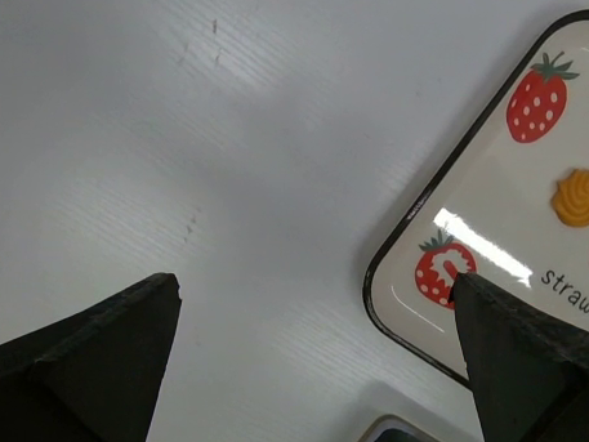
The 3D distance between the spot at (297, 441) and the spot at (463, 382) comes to 0.137 meters.
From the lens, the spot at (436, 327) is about 0.372 meters away.
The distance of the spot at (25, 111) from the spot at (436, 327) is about 0.316 meters.
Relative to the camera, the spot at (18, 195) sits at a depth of 0.341 meters.
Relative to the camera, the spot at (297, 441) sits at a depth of 0.393 meters.
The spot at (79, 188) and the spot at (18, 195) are 0.039 meters apart.
